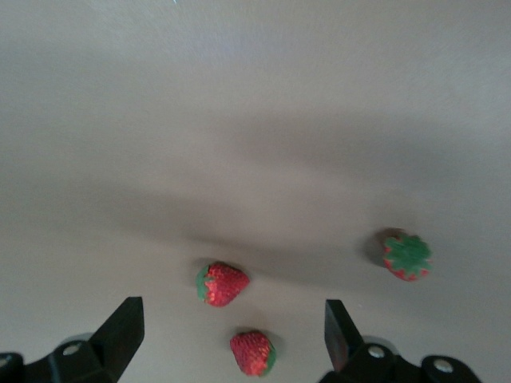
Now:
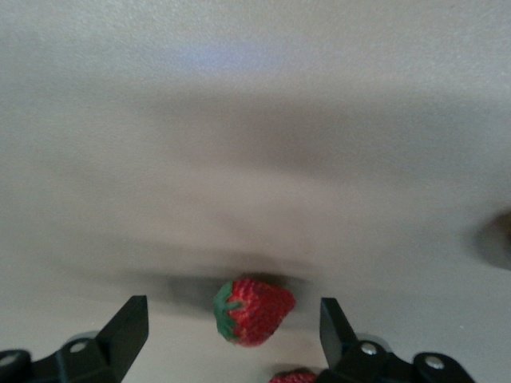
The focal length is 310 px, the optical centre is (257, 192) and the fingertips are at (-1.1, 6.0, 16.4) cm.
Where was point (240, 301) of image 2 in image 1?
[212, 276]
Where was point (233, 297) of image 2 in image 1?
[208, 274]
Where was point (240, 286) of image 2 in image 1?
[213, 268]
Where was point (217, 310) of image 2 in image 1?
[198, 282]
